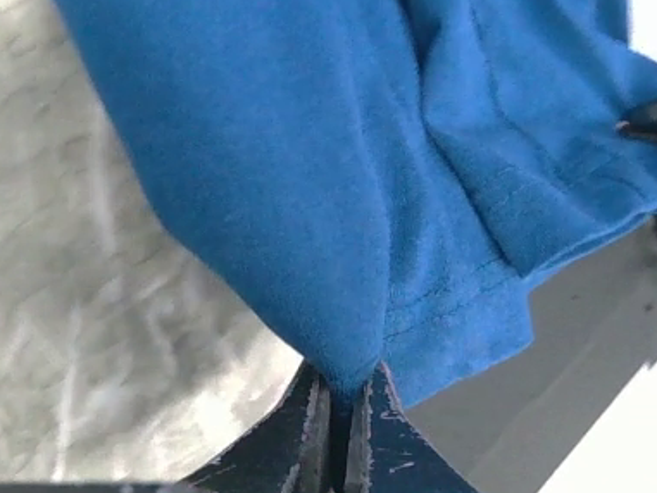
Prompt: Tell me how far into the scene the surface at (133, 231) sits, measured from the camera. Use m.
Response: approximately 0.17 m

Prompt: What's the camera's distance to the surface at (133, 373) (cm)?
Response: approximately 17 cm

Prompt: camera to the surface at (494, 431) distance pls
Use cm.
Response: approximately 27 cm

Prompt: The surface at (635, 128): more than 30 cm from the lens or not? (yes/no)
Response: no

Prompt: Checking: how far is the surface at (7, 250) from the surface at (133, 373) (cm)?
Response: approximately 4 cm

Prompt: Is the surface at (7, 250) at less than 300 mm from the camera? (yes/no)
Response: yes

